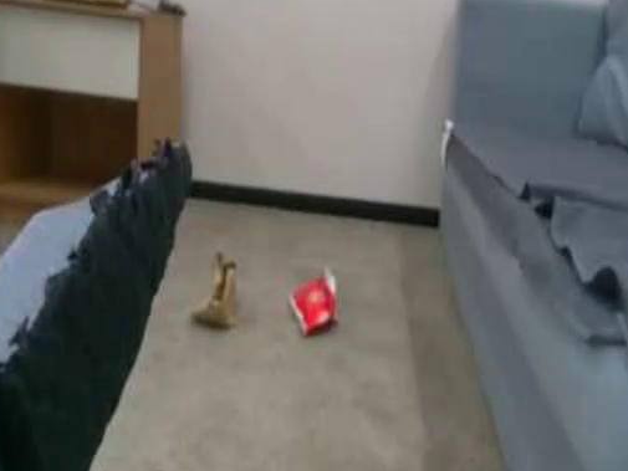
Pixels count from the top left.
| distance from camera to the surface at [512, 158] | 44.2 in |
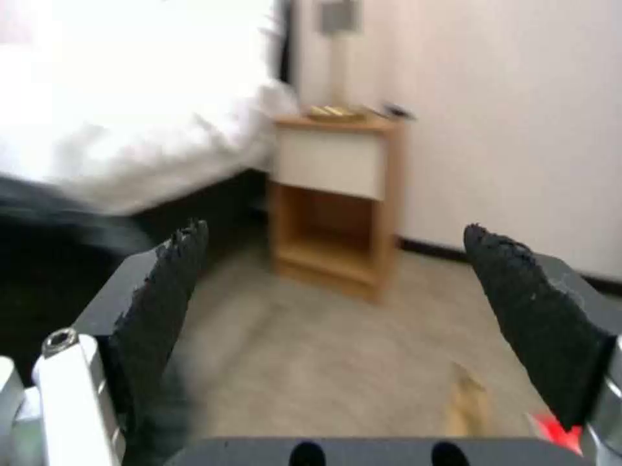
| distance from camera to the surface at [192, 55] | 33.1 in |
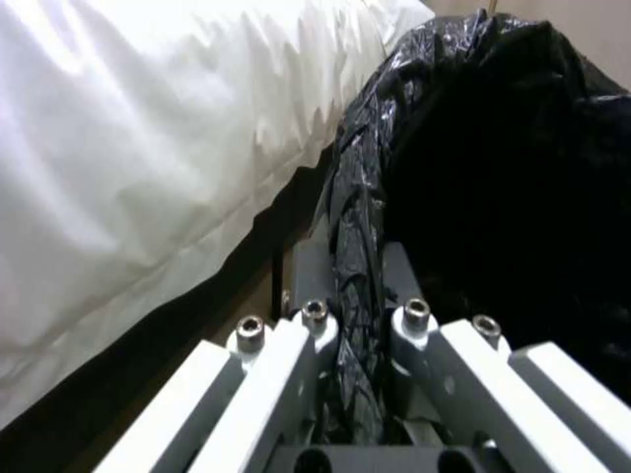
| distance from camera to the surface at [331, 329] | 3.7 in |
